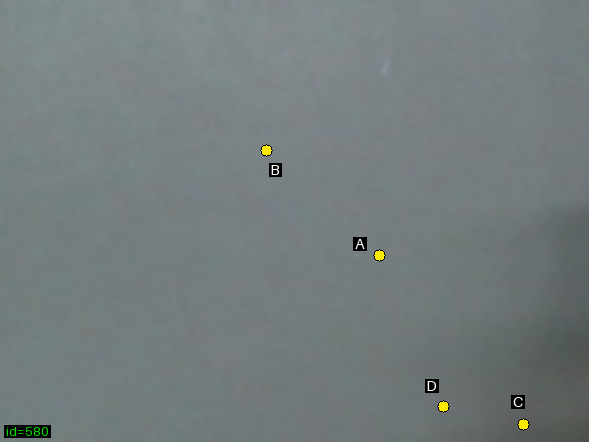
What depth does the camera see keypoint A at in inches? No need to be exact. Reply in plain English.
It's about 23 inches away.

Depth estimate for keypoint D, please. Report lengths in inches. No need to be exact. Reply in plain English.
Somewhere near 24 inches.

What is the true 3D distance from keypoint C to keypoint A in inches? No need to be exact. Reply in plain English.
6 inches

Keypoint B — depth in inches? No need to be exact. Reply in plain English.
24 inches, roughly.

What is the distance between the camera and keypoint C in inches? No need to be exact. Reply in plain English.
Its depth is about 23 inches.

